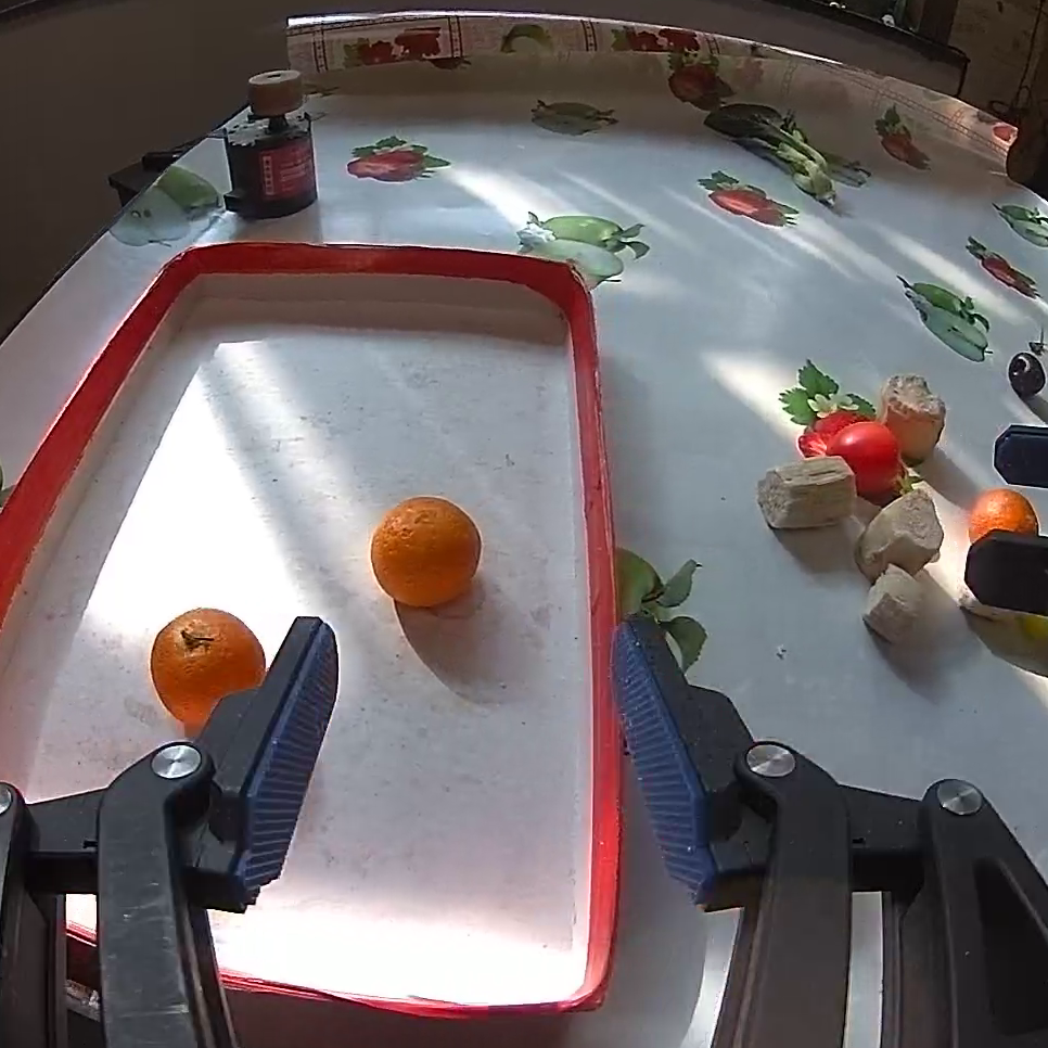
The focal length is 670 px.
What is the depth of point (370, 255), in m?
0.32
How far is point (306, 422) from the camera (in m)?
0.27
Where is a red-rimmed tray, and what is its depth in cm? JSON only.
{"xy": [599, 508], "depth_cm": 21.6}
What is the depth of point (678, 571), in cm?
23.1
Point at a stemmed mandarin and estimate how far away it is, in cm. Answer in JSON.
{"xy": [205, 665], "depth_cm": 16.7}
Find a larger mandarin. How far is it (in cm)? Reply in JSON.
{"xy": [425, 551], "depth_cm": 20.0}
